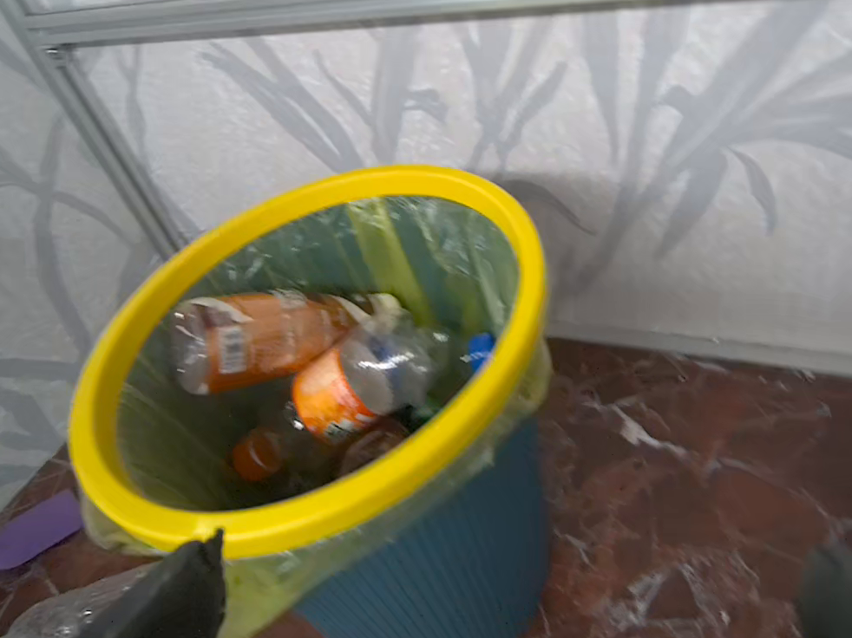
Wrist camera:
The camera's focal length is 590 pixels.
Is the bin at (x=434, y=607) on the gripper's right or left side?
left

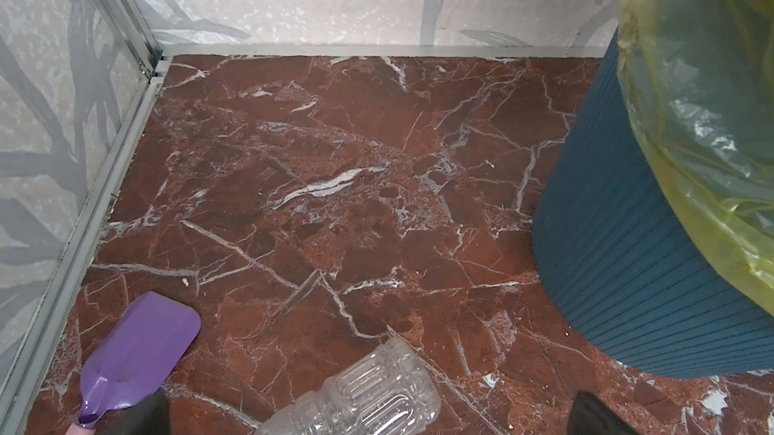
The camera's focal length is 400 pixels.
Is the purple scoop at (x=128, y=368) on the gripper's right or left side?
left

